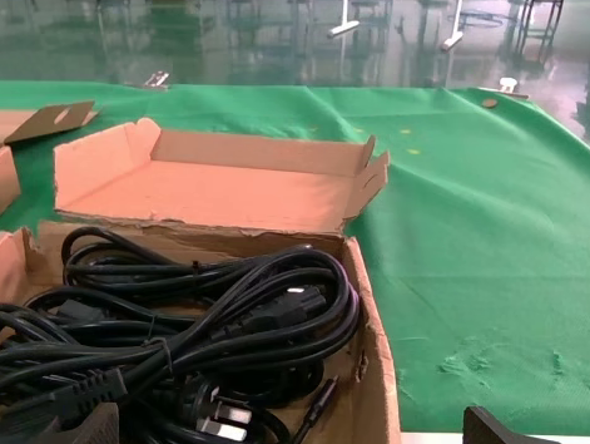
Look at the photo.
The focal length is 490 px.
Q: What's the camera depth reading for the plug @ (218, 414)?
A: 0.254 m
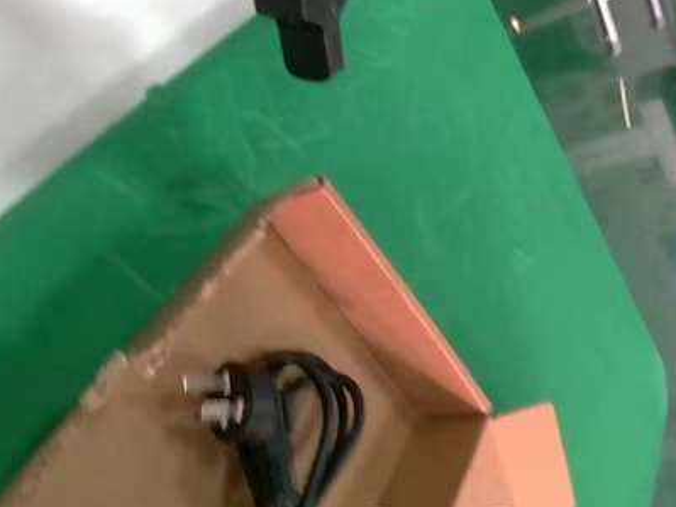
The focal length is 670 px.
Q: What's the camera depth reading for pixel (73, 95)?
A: 0.321 m
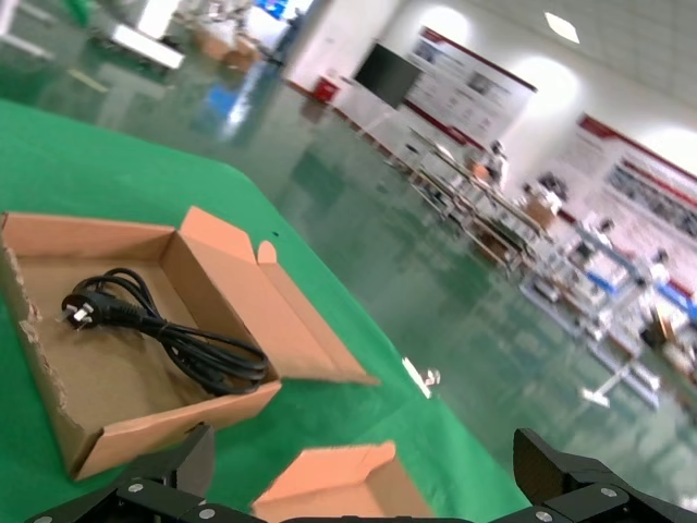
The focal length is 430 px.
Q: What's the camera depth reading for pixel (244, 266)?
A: 0.631 m
